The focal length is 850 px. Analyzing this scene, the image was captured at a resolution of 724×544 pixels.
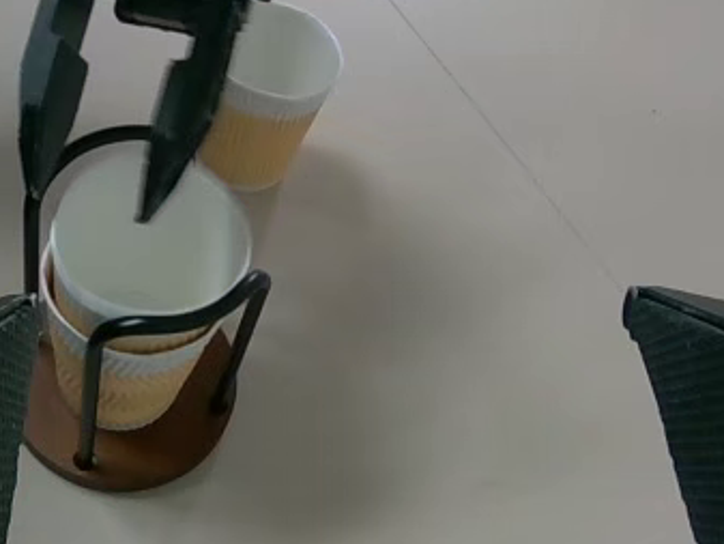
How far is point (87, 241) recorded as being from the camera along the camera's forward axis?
0.278 metres

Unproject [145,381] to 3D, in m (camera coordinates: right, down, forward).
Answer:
(-0.078, 0.040, 0.303)

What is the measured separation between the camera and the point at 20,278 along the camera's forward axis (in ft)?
1.252

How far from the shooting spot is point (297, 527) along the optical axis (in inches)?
14.56

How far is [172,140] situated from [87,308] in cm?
6.2

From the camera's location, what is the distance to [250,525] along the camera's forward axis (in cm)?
36.3

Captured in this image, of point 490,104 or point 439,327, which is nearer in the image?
point 439,327

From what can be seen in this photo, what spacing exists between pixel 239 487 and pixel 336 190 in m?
0.179

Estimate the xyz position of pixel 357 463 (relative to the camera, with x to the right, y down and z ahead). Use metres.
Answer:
(-0.003, 0.086, 0.395)

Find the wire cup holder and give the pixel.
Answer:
[134, 450]

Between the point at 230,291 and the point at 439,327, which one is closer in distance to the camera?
the point at 230,291

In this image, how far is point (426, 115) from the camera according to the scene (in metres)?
0.533

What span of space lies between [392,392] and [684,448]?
32.3 cm

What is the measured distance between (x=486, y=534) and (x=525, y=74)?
31.7cm

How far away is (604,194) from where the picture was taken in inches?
21.52

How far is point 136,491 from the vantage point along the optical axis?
0.351 meters

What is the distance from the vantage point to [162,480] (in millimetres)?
354

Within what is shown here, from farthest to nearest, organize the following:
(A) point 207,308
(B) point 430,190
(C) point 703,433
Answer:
(B) point 430,190
(A) point 207,308
(C) point 703,433
